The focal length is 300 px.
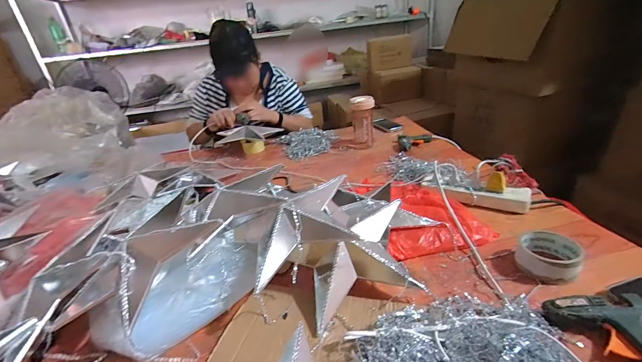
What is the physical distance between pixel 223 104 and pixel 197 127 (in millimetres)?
173

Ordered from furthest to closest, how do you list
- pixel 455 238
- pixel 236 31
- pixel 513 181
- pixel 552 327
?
pixel 236 31 → pixel 513 181 → pixel 455 238 → pixel 552 327

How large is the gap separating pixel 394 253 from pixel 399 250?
0.033 feet

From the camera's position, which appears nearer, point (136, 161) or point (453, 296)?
point (453, 296)

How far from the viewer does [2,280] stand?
0.540 m

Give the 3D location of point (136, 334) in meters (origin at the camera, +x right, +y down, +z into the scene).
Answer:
(-0.252, 0.209, 0.406)

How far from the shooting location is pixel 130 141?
1.427 metres

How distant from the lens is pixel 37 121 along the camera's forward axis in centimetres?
116.8

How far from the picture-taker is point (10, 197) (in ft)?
2.825

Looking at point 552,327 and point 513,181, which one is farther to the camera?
point 513,181

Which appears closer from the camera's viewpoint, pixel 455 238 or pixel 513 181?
pixel 455 238

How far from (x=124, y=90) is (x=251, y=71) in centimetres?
145.8

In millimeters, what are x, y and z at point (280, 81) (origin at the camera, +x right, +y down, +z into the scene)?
(-193, -472, 1413)

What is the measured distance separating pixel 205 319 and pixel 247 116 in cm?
92.1

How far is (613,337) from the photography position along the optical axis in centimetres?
36.0

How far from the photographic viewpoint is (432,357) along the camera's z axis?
1.130ft

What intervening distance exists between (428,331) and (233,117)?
1062mm

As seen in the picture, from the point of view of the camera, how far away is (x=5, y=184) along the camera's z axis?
2.879ft

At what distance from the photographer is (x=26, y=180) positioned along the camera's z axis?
93.2 cm

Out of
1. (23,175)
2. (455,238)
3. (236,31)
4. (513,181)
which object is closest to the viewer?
(455,238)

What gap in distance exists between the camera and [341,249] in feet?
1.525

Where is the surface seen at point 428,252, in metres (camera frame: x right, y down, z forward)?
(0.199, 0.133, 0.552)

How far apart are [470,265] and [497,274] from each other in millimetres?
42
